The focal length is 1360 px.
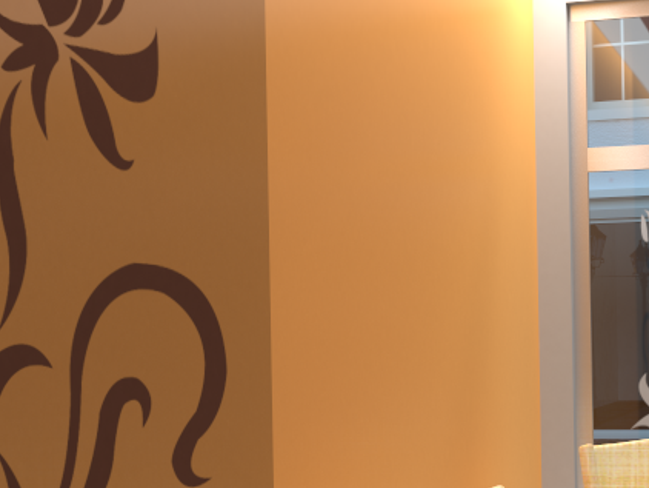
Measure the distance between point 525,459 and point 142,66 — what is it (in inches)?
181

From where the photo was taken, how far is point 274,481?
427 cm

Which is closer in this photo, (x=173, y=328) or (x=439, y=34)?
(x=173, y=328)

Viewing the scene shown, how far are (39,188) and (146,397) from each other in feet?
2.23

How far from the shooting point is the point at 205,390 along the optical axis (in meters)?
3.85

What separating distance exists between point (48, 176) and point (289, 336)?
144 centimetres

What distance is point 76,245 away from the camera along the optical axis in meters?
3.26

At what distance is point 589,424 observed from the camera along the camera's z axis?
7971 mm

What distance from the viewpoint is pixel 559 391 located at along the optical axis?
797 cm

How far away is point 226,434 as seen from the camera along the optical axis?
3968 mm

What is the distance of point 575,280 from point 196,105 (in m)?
4.60

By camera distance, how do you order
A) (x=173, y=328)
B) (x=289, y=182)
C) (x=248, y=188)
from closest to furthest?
(x=173, y=328) < (x=248, y=188) < (x=289, y=182)

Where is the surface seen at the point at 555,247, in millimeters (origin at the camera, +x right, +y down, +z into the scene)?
(1373, 16, 8031)

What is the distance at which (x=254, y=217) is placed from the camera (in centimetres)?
422

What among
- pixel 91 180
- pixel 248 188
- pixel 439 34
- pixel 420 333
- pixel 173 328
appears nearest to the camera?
pixel 91 180

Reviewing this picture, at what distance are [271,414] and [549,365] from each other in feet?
13.2

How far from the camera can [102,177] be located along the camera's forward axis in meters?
3.39

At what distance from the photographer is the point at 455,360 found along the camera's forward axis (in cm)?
630

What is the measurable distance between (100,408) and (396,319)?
231 cm

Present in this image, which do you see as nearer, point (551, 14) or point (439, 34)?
point (439, 34)

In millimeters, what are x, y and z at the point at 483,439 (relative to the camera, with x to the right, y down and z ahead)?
(792, 974, 6724)

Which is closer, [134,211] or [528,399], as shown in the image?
[134,211]

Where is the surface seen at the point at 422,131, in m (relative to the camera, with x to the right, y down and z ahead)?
(0.42, -0.48, 5.92)
